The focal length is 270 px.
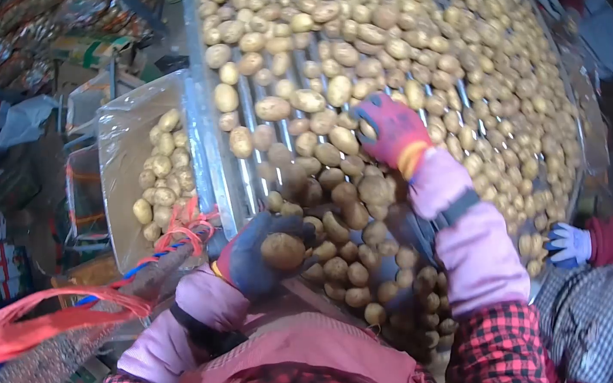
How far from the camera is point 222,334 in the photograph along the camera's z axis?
0.321m

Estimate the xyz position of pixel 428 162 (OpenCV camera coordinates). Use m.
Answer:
(0.157, -0.039, 0.315)

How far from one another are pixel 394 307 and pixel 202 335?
0.381m

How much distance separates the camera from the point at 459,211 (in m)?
0.290

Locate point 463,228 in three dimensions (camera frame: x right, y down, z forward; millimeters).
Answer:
(193, 41, 281)

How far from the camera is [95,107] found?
2.384ft

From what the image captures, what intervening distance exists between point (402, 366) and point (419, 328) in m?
0.359

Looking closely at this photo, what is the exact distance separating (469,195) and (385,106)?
17.0 centimetres

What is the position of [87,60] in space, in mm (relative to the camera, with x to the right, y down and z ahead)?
(-865, -569, 701)

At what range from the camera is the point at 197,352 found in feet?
0.914

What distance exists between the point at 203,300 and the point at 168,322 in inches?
2.43

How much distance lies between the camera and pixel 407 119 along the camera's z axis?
1.143 feet

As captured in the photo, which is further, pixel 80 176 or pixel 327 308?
pixel 80 176

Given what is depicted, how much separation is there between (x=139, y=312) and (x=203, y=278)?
0.662ft

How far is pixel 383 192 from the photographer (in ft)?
1.405

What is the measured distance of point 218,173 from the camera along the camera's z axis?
44.2 centimetres

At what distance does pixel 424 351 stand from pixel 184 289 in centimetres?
53.3

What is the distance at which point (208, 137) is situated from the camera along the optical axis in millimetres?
439

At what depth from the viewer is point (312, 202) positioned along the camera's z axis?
1.524 ft
